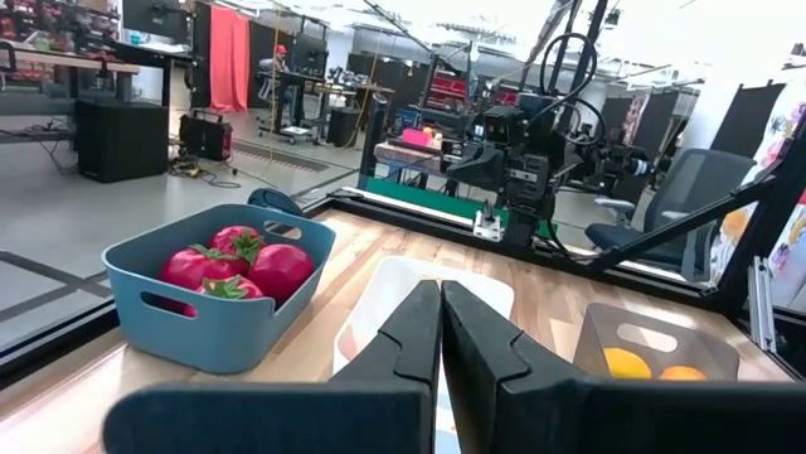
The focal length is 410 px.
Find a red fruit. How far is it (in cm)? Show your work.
Pixel: (281, 270)
Opposite edges: (262, 249), (298, 288)
Size in the image = √((298 - 262)² + (288 - 249)²) = 53 px
Physical size ≈ 5.6 cm
Depth = focal length · physical size / size in the image = 410 · 5.6 / 53 = 43.3 cm
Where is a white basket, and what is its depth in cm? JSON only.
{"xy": [401, 271], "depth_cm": 43.2}
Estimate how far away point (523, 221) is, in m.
0.735
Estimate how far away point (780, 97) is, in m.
3.223
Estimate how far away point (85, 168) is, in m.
3.188
